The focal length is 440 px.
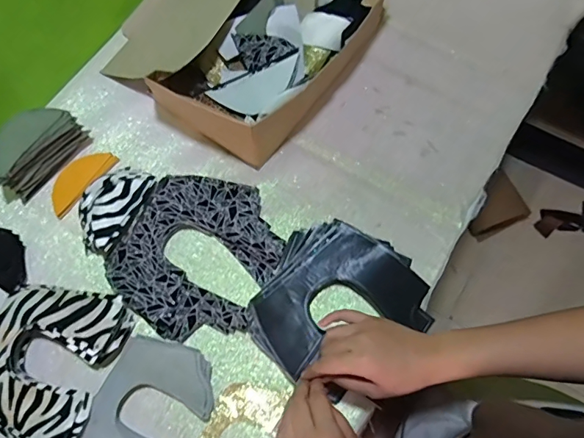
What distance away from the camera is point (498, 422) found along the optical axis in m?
0.339

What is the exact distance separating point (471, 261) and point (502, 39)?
750mm

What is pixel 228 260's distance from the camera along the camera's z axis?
1.852ft

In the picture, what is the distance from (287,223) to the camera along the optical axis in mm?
586

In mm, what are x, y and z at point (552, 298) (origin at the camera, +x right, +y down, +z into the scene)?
(724, 220, 1266)

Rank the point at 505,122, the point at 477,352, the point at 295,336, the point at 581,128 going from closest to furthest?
the point at 477,352 < the point at 295,336 < the point at 505,122 < the point at 581,128

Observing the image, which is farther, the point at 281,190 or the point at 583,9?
the point at 583,9

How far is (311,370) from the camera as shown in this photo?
44.3 cm

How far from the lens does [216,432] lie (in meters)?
0.492

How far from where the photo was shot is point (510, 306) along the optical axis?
1256 millimetres

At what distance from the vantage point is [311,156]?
0.624 metres

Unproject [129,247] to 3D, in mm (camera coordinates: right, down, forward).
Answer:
(-201, 35, 539)

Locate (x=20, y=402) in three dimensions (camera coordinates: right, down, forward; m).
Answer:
(-0.288, 0.194, 0.458)

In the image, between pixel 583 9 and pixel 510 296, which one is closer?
pixel 583 9

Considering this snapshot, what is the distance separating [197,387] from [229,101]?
14.50 inches

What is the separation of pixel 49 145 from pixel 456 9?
661mm

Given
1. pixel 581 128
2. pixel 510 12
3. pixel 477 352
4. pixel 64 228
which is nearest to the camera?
pixel 477 352

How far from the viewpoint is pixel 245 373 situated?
517mm

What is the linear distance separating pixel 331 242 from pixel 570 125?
3.102 feet

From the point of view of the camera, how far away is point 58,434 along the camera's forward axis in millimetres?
446

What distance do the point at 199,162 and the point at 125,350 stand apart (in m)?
0.267

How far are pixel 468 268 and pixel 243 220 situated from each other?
0.957 metres

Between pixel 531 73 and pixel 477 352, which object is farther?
pixel 531 73
